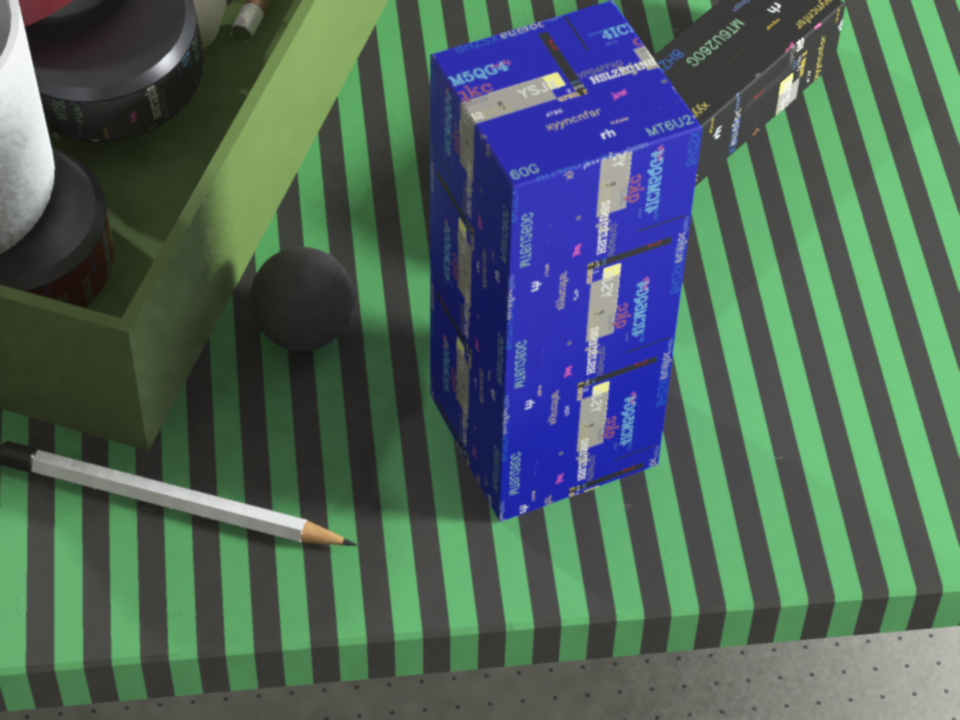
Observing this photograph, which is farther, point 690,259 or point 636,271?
point 690,259

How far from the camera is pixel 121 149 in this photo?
1.01 meters

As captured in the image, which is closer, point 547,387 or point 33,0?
point 547,387

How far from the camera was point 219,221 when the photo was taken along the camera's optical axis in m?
0.92

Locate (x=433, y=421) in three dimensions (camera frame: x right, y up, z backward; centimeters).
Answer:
(-1.9, -2.5, -92.5)

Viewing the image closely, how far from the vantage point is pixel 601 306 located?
815mm

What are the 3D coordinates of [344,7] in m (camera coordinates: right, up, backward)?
(-0.060, 0.156, -1.014)

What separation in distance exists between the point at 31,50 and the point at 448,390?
0.785ft

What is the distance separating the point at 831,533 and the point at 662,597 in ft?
0.24

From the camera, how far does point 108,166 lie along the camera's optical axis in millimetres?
1006

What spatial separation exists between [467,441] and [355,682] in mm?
677

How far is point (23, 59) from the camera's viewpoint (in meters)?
0.87

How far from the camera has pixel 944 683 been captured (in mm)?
1554

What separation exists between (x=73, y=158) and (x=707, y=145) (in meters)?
0.27

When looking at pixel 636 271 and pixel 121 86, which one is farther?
pixel 121 86

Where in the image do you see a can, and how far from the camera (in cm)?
[115, 66], 96.6 cm

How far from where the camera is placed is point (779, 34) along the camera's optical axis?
101.3 centimetres

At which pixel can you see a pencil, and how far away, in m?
(166, 495), 0.889 m

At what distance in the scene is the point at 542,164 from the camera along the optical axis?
0.75 metres
